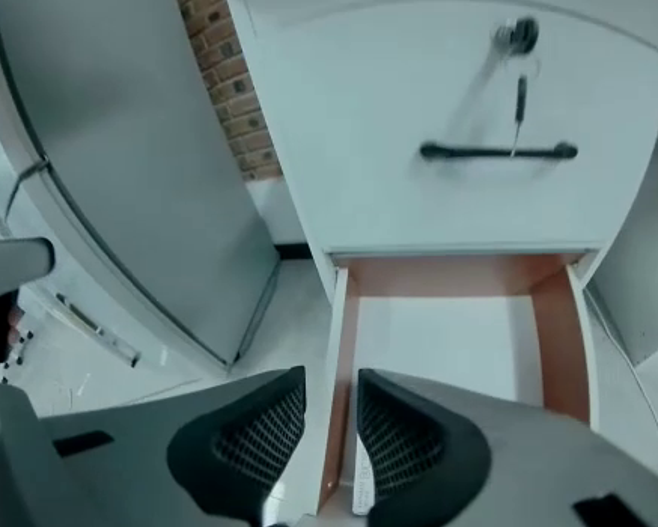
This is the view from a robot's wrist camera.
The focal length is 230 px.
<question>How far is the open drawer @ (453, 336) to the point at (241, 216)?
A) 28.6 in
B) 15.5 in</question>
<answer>A</answer>
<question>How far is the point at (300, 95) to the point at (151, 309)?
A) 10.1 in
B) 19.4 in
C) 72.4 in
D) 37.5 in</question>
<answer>B</answer>
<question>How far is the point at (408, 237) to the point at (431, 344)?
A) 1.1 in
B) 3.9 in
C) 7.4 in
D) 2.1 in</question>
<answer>C</answer>
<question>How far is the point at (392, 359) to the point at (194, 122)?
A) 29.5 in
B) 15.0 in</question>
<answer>A</answer>
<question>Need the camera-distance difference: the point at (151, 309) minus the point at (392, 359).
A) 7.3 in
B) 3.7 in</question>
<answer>B</answer>
